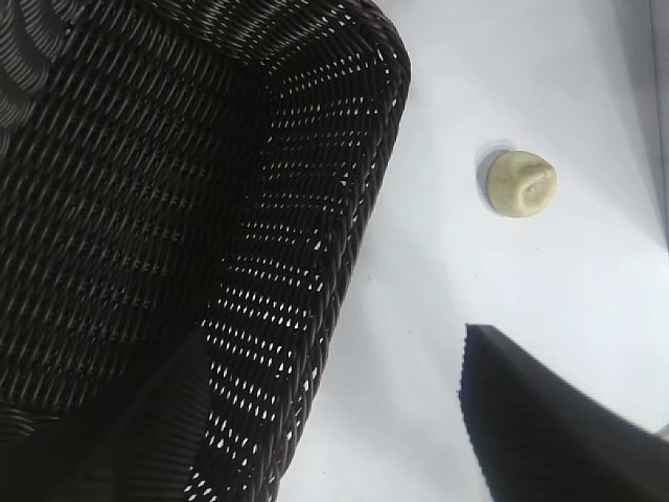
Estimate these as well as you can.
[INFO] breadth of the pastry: 2.1in
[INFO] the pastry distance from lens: 16.5in
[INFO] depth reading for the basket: 12.0in
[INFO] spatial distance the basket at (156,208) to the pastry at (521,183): 10.6in
